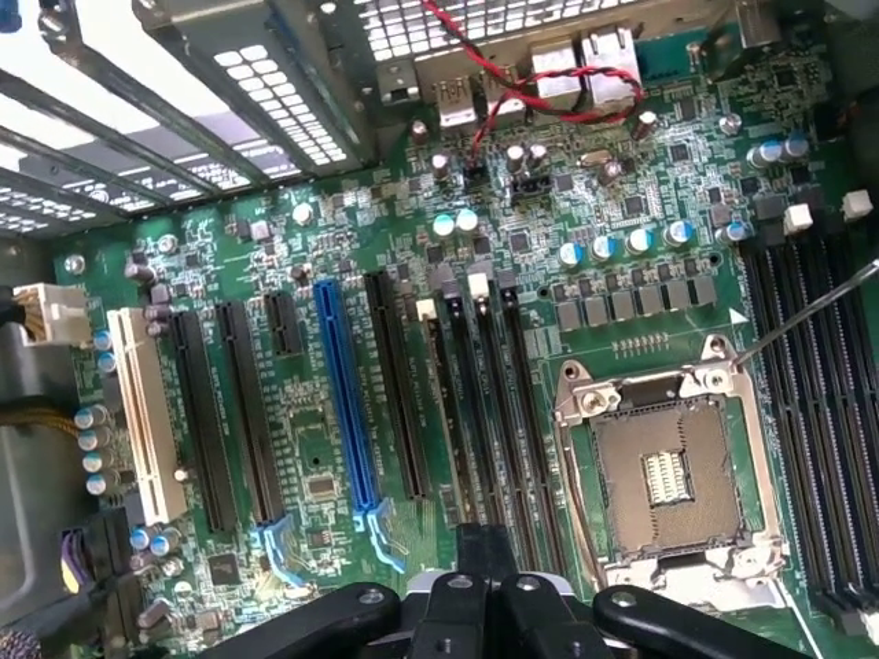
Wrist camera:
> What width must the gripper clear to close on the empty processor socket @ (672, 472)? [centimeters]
4.9 cm
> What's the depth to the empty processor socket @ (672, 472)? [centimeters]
20.9 cm
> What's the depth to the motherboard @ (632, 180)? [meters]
0.211 m
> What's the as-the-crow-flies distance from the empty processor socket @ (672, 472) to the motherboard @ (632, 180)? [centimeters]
11.5 cm
